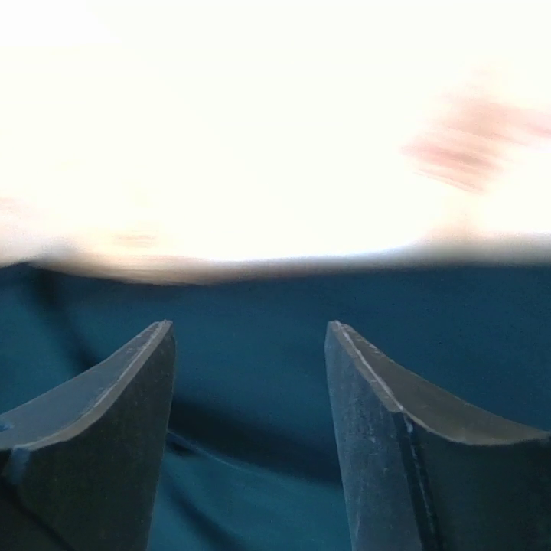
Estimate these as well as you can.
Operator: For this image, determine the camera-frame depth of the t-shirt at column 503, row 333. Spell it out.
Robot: twenty-two centimetres
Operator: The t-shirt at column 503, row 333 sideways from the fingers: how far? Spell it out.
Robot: right by eleven centimetres
